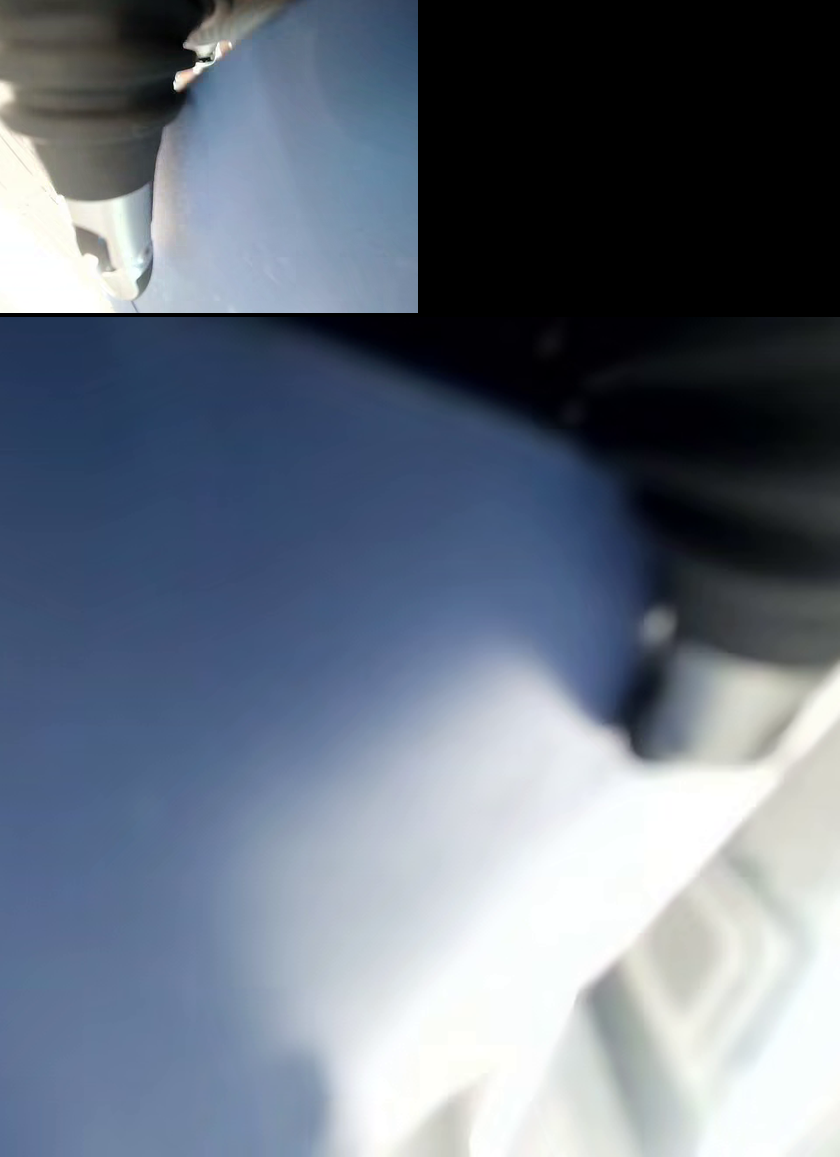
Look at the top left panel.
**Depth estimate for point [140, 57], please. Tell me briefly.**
58 mm, roughly.

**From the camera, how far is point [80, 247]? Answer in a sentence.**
Point [80, 247] sits about 85 mm away.

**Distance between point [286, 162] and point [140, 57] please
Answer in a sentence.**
The distance is about 51 mm.

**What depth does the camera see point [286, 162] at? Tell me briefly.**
67 mm or so.

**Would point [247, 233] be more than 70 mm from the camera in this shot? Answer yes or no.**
yes

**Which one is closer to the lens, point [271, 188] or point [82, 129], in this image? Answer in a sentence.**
It's point [82, 129].

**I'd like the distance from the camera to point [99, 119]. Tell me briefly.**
About 60 mm from the camera.

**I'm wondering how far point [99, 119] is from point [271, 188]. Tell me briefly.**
Approximately 64 mm.

